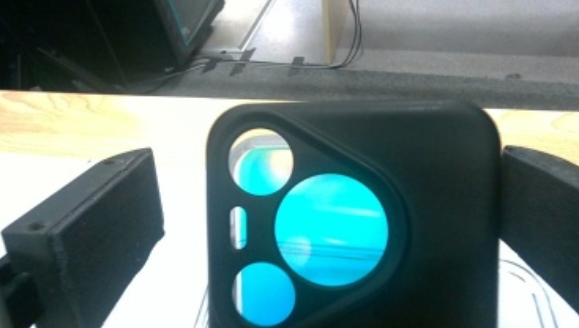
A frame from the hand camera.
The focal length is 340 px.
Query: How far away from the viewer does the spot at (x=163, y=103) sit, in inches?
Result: About 13.4 inches
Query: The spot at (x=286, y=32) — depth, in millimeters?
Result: About 1764 millimeters
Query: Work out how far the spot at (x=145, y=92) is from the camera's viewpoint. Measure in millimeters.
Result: About 1460 millimeters
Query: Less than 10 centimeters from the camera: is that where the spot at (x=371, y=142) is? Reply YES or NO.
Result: YES
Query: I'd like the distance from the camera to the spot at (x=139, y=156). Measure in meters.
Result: About 0.085 meters
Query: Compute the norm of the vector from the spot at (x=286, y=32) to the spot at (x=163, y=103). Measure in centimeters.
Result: About 155.6 centimeters
